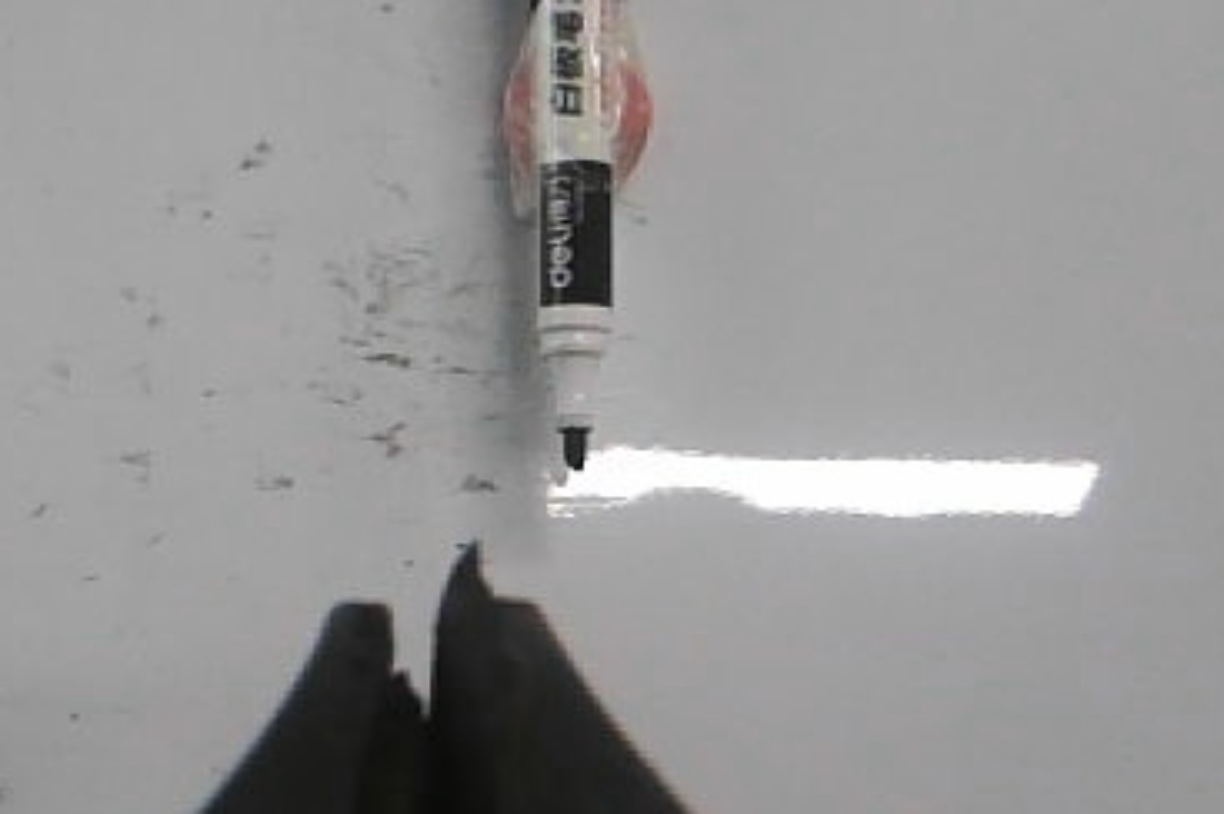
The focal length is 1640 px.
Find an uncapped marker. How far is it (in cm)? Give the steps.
Position in the image: (575, 121)
Endpoints: (501, 123), (652, 123)
Span in pixels = 652 − 501 = 151 px
Physical span ≈ 3.0 cm
Depth = focal length × physical span / span in pixels = 1640 × 3.0 / 151 = 32.6 cm
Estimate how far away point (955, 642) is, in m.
0.324
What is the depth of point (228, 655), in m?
0.324
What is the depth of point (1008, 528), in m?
0.327
